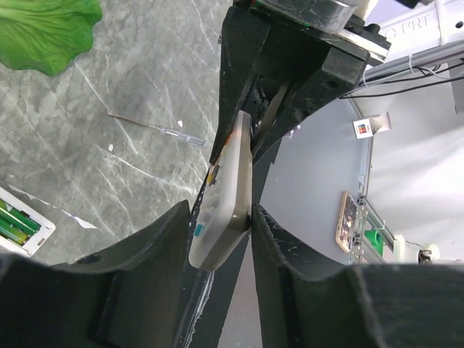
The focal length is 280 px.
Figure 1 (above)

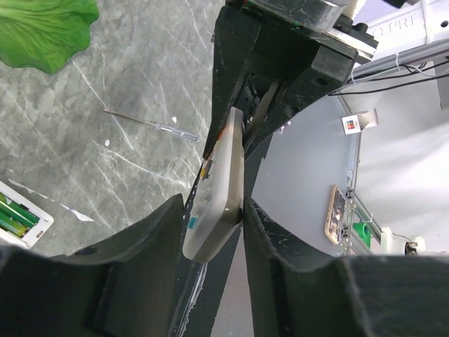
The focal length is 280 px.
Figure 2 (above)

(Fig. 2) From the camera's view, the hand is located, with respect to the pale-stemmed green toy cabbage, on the right.
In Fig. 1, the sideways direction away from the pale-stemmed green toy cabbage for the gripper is right.
